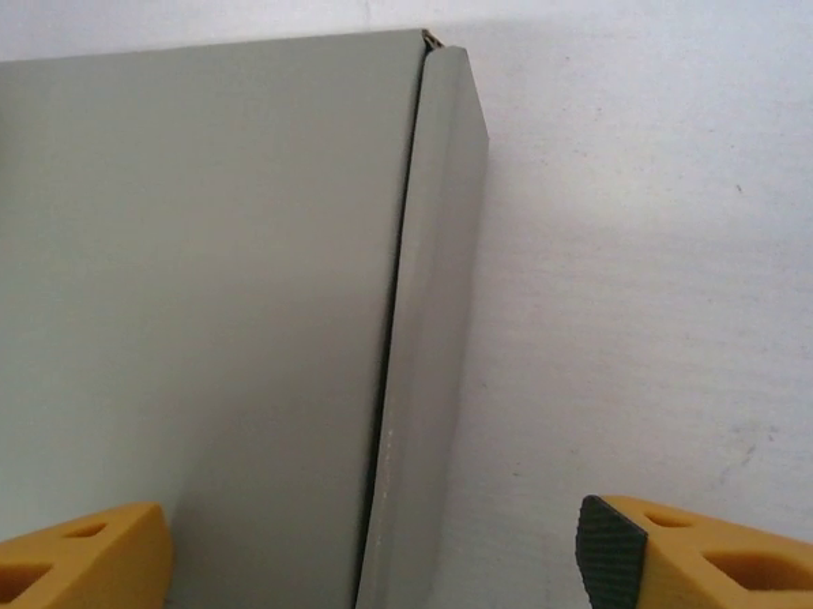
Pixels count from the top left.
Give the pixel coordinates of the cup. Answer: I can't tell, because I don't see any cup.
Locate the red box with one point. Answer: I can't tell, because I don't see any red box.
Give the pixel coordinates of the paper box. Answer: 173,314
